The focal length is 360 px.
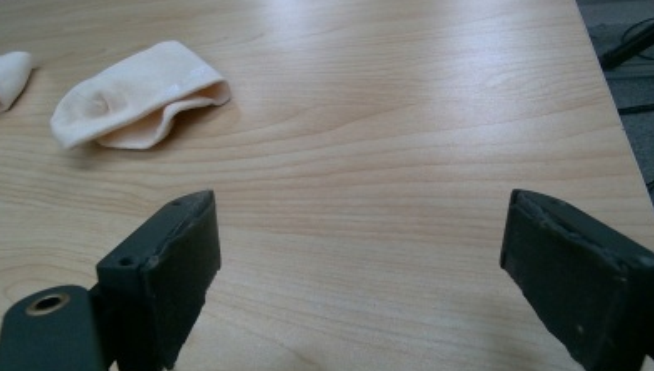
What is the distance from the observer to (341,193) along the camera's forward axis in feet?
0.523

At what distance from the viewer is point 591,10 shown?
4.275 ft

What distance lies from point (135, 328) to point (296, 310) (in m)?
0.069

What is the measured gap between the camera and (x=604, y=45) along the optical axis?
3.773 feet

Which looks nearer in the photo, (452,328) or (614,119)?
(452,328)

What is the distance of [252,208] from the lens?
165mm

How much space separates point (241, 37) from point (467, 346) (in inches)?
10.91

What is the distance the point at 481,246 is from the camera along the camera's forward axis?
128mm

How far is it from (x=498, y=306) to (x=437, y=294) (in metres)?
0.018

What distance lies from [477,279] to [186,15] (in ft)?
1.200

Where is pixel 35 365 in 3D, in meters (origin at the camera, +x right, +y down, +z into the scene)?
(-0.039, 0.024, 0.049)

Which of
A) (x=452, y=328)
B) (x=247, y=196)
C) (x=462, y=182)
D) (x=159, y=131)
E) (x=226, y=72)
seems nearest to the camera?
(x=452, y=328)

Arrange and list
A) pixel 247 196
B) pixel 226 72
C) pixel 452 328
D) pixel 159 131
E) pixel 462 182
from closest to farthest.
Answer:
1. pixel 452 328
2. pixel 462 182
3. pixel 247 196
4. pixel 159 131
5. pixel 226 72

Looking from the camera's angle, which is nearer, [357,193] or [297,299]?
[297,299]

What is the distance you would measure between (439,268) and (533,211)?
0.053 meters

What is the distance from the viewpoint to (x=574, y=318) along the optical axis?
6.7 centimetres

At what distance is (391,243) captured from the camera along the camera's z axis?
0.449ft

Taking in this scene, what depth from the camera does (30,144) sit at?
0.826 ft

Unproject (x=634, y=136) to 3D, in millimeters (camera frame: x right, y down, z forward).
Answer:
(761, -122, 882)

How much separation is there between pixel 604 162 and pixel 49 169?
293 millimetres

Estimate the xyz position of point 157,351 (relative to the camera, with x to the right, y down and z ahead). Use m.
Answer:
(-0.031, 0.030, 0.066)

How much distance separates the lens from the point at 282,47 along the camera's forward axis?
0.879 ft

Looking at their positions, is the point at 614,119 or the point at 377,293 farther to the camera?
the point at 614,119
